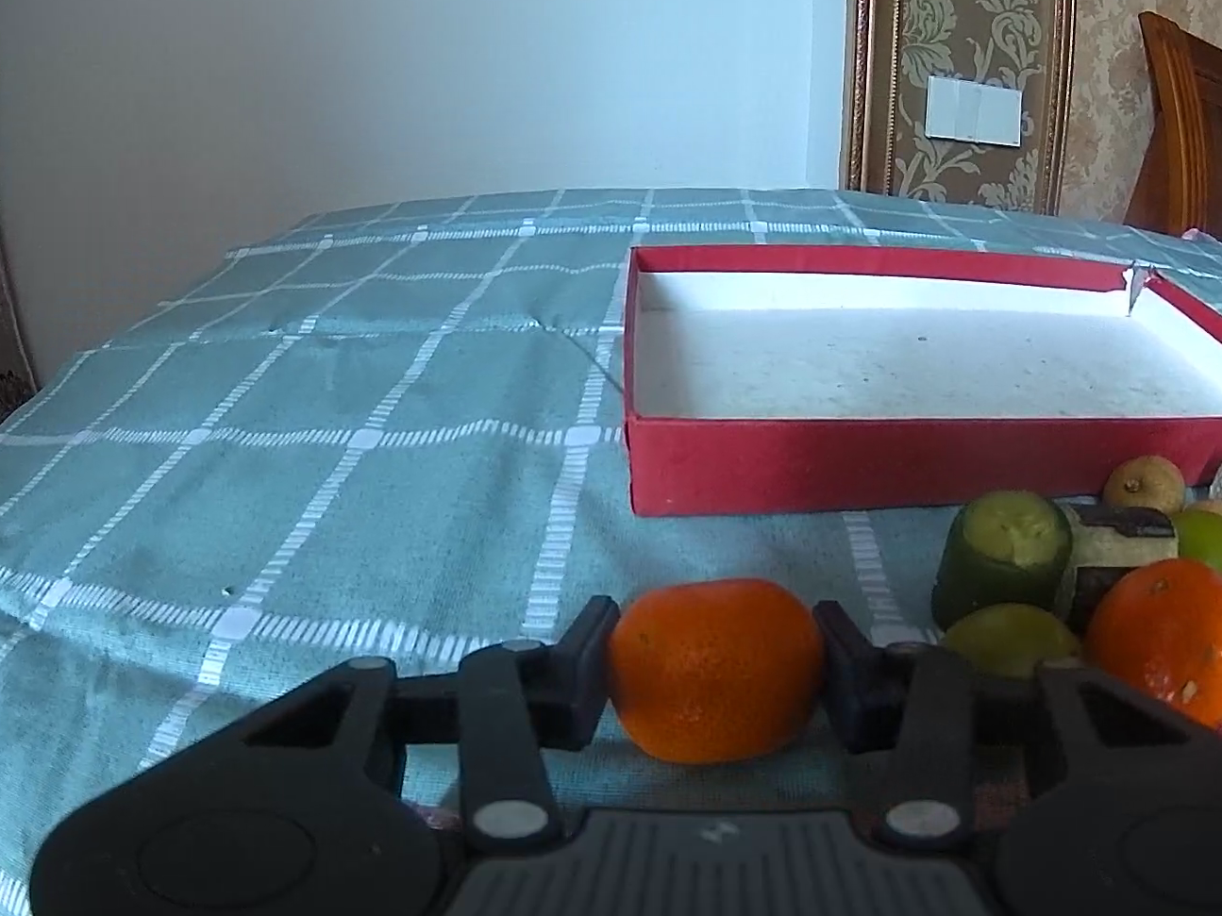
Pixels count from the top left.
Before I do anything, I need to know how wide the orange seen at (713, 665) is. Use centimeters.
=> approximately 3.8 centimetres
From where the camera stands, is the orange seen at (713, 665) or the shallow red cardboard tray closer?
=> the orange
